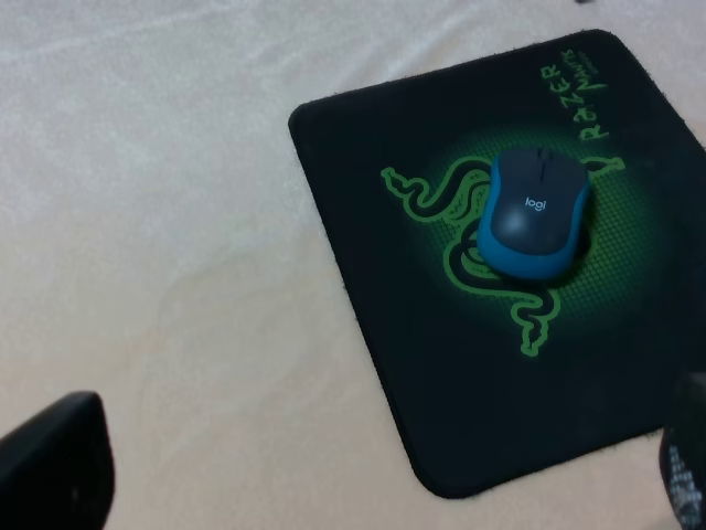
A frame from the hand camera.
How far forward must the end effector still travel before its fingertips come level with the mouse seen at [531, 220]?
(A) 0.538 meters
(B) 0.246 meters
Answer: B
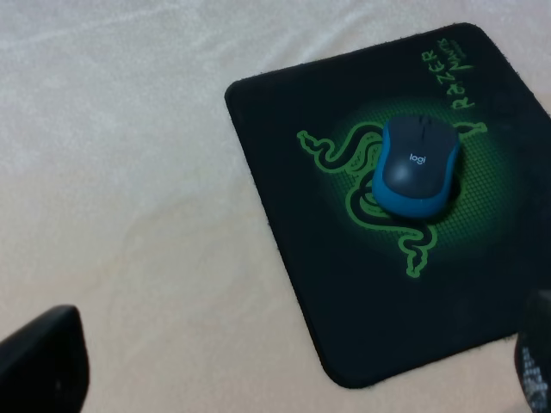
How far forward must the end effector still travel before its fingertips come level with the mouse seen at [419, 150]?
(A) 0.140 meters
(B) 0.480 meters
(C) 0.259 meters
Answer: C
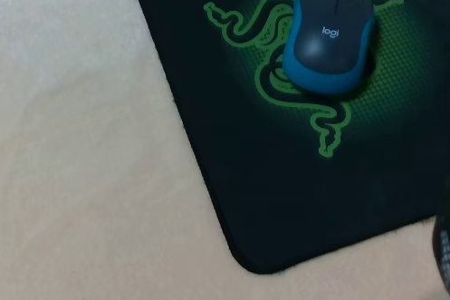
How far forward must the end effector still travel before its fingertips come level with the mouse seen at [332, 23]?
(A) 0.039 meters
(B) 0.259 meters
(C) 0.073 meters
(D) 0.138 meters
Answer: B
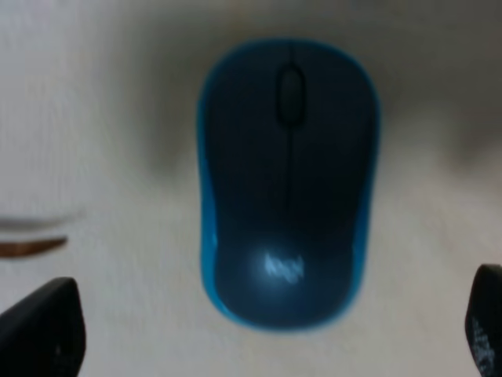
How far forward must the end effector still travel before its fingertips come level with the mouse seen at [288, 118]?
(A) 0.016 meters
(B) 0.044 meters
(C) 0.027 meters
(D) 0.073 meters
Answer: C
